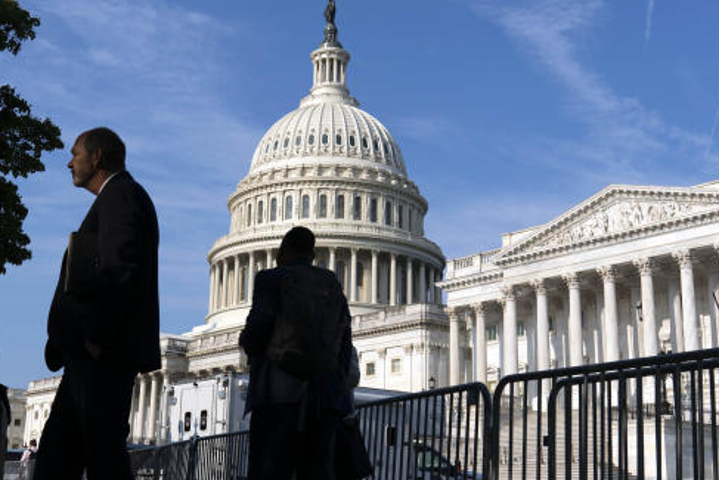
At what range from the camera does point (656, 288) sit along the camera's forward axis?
67245 millimetres

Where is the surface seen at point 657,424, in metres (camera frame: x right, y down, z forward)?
(1.78, 1.10, 6.70)

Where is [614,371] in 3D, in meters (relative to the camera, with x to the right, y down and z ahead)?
(1.60, 0.83, 7.02)

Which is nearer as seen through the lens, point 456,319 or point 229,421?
point 229,421

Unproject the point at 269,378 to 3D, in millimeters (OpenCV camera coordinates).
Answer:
(-558, 856, 6715)

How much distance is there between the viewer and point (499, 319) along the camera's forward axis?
75903 mm

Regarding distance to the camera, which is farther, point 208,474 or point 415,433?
point 208,474

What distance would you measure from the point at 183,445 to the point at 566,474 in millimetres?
11646

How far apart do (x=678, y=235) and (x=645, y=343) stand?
22.0 feet

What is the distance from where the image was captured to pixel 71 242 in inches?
212

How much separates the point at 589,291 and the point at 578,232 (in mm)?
4011

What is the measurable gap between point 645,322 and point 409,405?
56.7 meters

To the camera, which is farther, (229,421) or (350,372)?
(229,421)

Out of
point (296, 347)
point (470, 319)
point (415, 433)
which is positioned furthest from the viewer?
point (470, 319)

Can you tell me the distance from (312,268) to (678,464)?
2.49 metres

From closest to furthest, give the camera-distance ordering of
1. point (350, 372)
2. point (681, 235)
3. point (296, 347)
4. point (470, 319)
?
point (296, 347) < point (350, 372) < point (681, 235) < point (470, 319)

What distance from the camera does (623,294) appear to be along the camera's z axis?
69.6 m

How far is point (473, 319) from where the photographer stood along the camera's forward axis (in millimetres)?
76836

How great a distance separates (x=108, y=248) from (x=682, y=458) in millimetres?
3678

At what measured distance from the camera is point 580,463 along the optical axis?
7165 mm

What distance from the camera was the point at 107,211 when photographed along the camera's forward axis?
5.36m

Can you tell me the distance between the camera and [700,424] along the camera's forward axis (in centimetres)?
639

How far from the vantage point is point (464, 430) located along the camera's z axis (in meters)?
8.67
